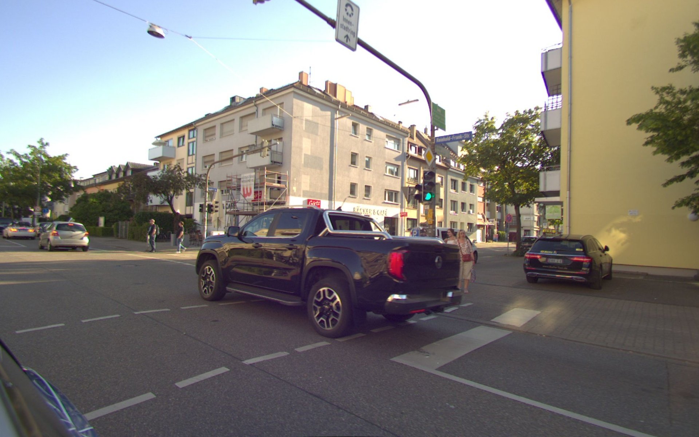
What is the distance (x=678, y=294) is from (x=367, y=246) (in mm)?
9320

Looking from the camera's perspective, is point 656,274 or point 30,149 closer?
point 656,274

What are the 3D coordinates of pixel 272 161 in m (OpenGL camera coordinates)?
(-5.58, 4.26, -28.30)

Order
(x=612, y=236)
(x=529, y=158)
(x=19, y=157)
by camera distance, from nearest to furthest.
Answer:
1. (x=612, y=236)
2. (x=529, y=158)
3. (x=19, y=157)

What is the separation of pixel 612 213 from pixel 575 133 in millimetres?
3589

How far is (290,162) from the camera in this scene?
28.4 meters

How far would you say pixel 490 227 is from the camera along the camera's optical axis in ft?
227

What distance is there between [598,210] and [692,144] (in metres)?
6.70

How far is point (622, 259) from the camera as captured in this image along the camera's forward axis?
14399 millimetres

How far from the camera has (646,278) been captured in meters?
12.3

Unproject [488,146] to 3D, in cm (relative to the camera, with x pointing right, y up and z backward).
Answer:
(932, 446, -2349)

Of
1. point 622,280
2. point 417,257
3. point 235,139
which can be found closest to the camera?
point 417,257

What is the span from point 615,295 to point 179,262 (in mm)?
13989

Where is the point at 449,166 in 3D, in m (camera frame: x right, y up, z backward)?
(13.98, 6.60, -48.19)

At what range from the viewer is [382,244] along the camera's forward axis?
4.34 metres

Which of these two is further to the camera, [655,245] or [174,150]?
[174,150]

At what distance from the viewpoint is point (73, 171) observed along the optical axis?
43256 mm

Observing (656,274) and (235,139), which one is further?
(235,139)

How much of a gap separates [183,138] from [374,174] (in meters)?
22.8

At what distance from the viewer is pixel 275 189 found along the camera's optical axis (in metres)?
29.8

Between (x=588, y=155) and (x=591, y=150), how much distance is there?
251 mm

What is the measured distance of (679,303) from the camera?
8004mm

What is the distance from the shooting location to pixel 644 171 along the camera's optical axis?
14.1m
